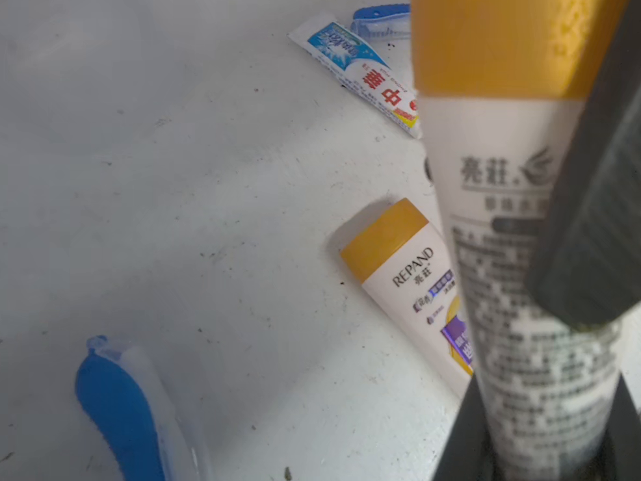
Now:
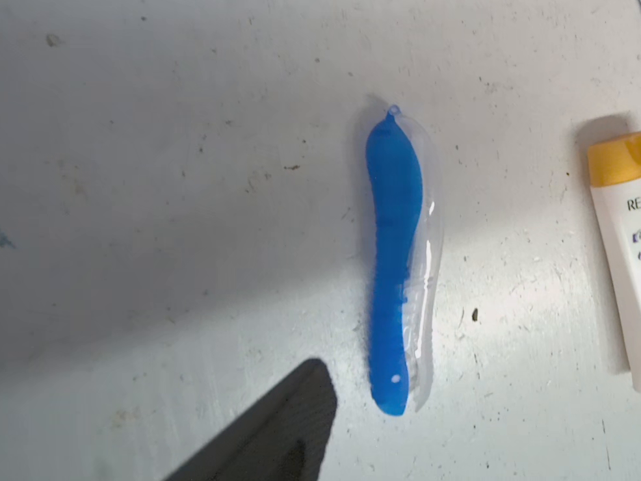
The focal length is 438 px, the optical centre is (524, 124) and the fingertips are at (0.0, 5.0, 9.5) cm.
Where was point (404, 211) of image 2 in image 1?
[139, 432]
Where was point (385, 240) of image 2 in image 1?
[132, 468]
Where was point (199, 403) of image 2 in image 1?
out of view
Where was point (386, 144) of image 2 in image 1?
[94, 380]
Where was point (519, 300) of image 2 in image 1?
[337, 430]
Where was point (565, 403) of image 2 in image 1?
out of view
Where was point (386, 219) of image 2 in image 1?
[124, 448]
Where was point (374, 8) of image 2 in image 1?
[52, 260]
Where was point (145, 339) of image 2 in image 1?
out of view
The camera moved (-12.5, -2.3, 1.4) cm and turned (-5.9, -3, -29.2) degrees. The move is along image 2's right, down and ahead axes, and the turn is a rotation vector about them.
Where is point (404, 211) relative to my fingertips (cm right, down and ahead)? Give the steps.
Same point in image 1: (139, 432)
Lens distortion: small
Without the rotation = (139, 432) rotated by (5.9, 3, 29.2) degrees = (111, 162)
Shift in x = 111 - 404 = -293 px
Pixels from centre = 111 - 524 = -413 px
Depth = (focal length * move right - pixels from centre * move ahead) / shift = (438 * (-12.5) - (-413) * 1.4) / (-293) = (-5475 - (-578.2)) / (-293) = -4896.8 / (-293) = 16.7 cm
Right of the camera: about -4.6 cm
Down from the camera: about 3.1 cm
Offset = (right, down, depth) - fingertips = (-4.6, 3.1, 16.7) - (0.0, 5.0, 9.5) = (-4.6, -1.9, 7.2) cm
If I closed now, would that point be between the fingertips? no
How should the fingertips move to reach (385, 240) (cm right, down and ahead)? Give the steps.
Same point in image 1: (132, 468)
Lens distortion: small
Without the rotation = (132, 468) rotated by (5.9, 3, 29.2) degrees = (93, 187)
Shift in x = 93 - 385 = -292 px
Pixels from centre = 93 - 524 = -431 px
Depth = (focal length * move right - pixels from centre * move ahead) / shift = (438 * (-12.5) - (-431) * 1.4) / (-292) = (-5475 - (-603.4)) / (-292) = -4871.6 / (-292) = 16.7 cm
Right of the camera: about -5.3 cm
Down from the camera: about 4.1 cm
Offset = (right, down, depth) - fingertips = (-5.3, 4.1, 16.7) - (0.0, 5.0, 9.5) = (-5.3, -0.9, 7.2) cm
If I closed now, would that point be between the fingertips? no
